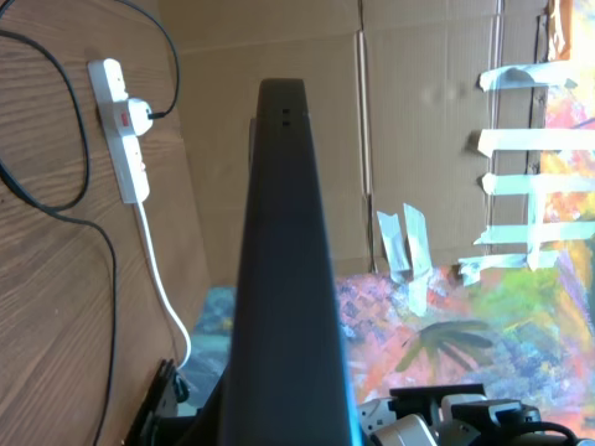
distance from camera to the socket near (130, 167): 58.7 cm
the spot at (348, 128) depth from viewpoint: 97.7 cm
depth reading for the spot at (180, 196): 89.9 cm
